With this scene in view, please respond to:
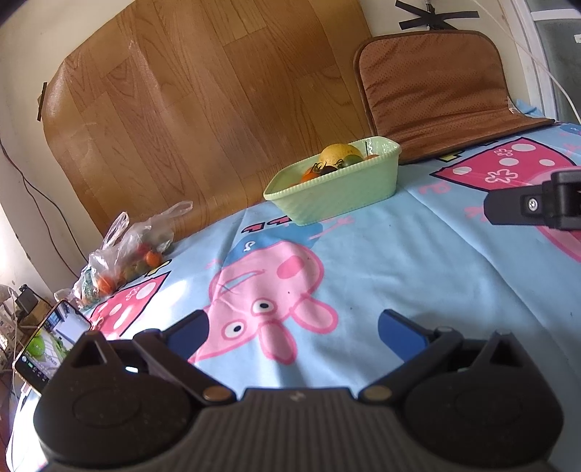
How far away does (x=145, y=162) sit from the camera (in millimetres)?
492

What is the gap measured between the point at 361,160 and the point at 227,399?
29.5cm

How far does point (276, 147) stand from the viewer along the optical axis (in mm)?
497

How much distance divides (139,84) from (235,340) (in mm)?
524

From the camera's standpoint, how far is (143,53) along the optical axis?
36.3 centimetres

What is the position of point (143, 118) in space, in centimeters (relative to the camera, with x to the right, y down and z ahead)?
(-31.3, -26.8, 43.9)

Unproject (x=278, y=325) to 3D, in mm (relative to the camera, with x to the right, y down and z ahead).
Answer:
(-14, 55, 193)

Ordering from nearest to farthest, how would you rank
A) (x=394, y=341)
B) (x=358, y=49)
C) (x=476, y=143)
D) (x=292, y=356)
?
(x=394, y=341) → (x=292, y=356) → (x=476, y=143) → (x=358, y=49)

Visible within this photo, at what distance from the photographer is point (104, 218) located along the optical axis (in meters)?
0.549

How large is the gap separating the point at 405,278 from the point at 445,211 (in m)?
0.095

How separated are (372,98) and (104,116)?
556 mm

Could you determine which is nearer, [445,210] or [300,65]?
[445,210]

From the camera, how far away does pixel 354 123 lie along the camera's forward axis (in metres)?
0.476

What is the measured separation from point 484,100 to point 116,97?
0.783 meters

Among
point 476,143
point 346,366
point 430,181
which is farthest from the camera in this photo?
point 476,143

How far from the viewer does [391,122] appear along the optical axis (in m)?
0.453

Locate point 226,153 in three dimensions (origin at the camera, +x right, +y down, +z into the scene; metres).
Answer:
(-0.139, -0.188, 0.493)

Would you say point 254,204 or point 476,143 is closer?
point 476,143

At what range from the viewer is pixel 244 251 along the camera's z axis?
32.7 cm

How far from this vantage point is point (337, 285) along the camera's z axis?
0.673ft

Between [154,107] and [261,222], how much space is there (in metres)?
0.339

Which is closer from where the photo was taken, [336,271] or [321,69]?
[336,271]

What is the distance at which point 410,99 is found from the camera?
1.407 feet
